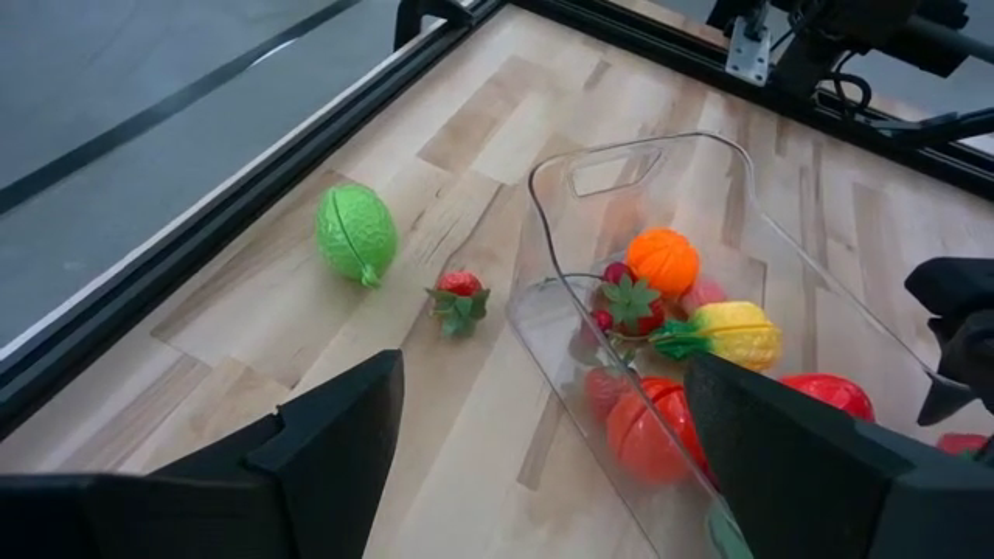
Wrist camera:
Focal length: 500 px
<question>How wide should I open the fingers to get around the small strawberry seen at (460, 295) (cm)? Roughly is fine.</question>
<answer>3</answer>
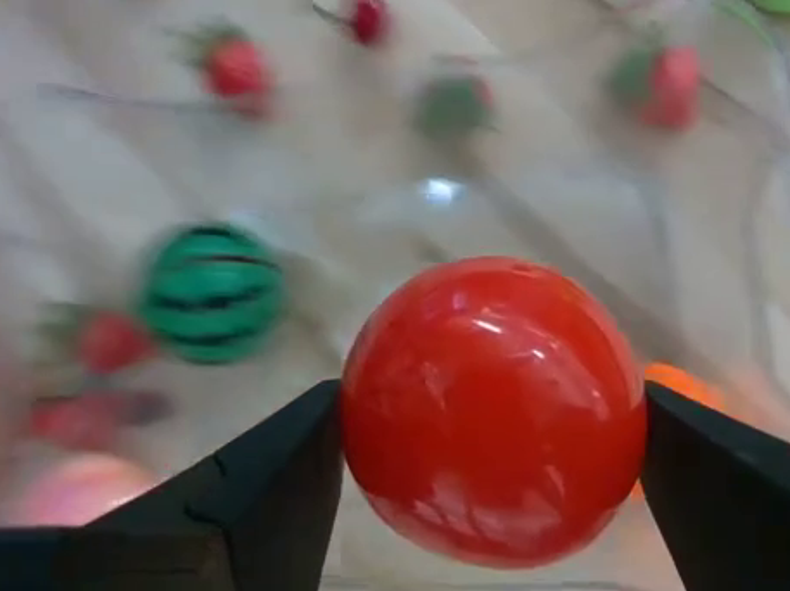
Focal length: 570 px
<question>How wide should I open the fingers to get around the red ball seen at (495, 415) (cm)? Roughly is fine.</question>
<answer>5</answer>
